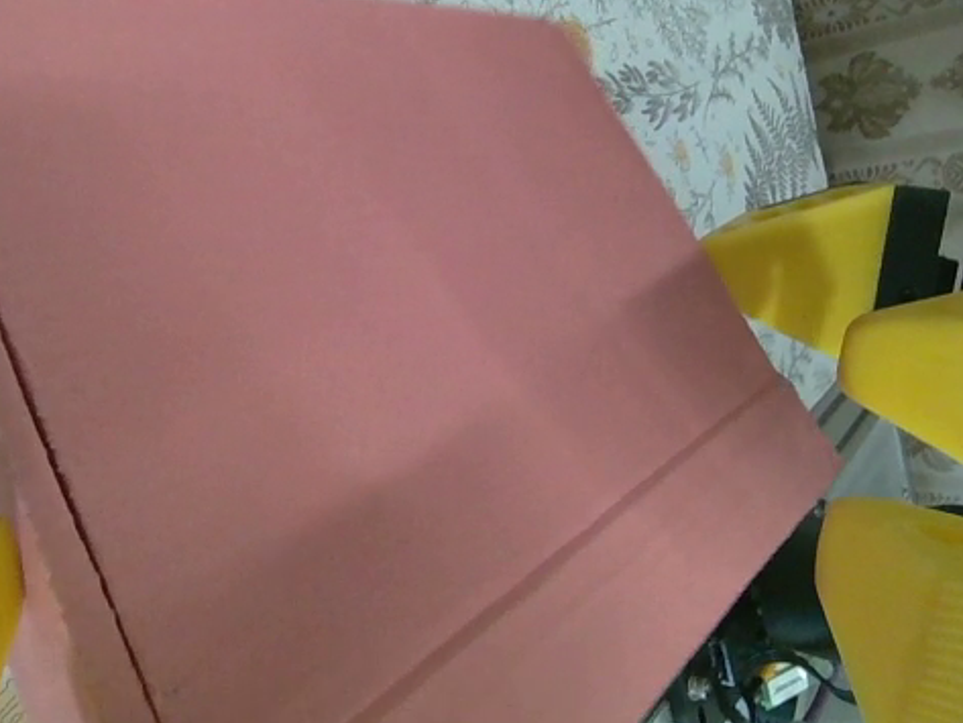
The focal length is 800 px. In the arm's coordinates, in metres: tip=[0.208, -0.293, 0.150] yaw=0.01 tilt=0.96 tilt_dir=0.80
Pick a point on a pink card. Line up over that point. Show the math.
Pink card: pixel (377, 420)
Going straight down, the gripper lands at: (321, 527)
Gap right in the image ≈ 0.013 m
Gap up in the image ≈ 0.014 m
Image right, in the arm's axes = (cos(yaw), sin(yaw)) = (cos(0.01), sin(0.01)) = (1.000, 0.010)
Image up, in the arm's axes = (-sin(yaw), cos(yaw)) = (-0.010, 1.000)
Move = gap right × image right + gap up × image up = 0.013 × (1.000, 0.010) + 0.014 × (-0.010, 1.000) = (0.013, 0.014) m
New position = tip + move = (0.208, -0.293) + (0.013, 0.014) = (0.221, -0.279) m
Length of the move = √(0.013² + 0.014²) = 0.019 m
Lined up to begin with (within 0.02 m)? 0.019 < 0.02, so yes
